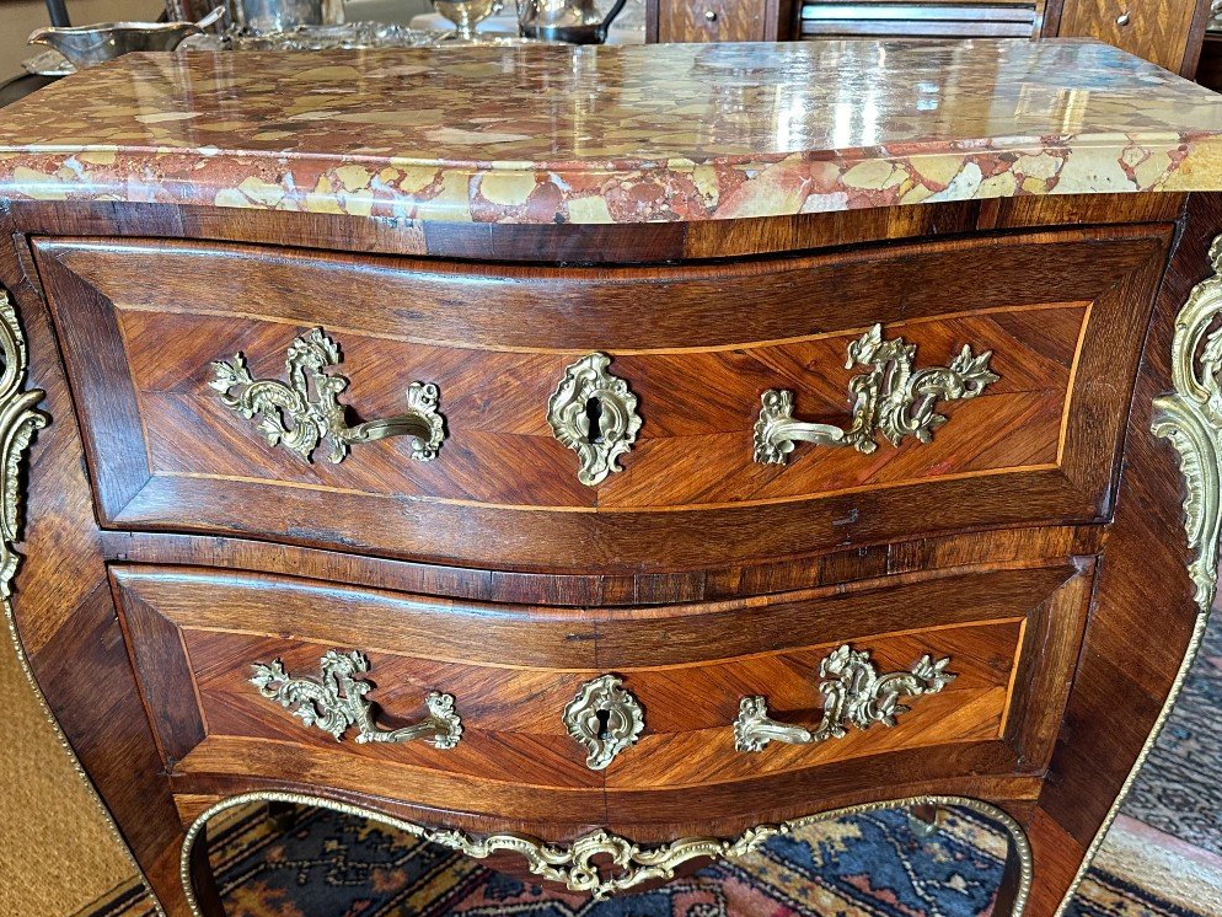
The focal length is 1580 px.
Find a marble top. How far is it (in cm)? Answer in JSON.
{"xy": [615, 133], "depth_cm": 94.6}
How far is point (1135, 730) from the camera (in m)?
1.098
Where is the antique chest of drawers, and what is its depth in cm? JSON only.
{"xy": [606, 444], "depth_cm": 96.8}
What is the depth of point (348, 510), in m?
1.020
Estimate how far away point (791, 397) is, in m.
0.968
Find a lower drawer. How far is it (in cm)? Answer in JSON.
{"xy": [606, 692], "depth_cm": 104.8}
